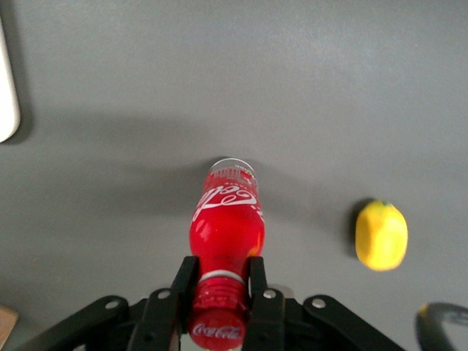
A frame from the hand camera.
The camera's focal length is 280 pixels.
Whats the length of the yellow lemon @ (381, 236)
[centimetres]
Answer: 7.7
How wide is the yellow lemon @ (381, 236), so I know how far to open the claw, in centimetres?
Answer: 5.3
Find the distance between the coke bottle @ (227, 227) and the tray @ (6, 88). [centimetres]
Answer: 26.9
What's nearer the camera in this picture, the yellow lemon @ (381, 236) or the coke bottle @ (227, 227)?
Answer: coke bottle
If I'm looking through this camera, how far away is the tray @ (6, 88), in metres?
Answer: 0.270
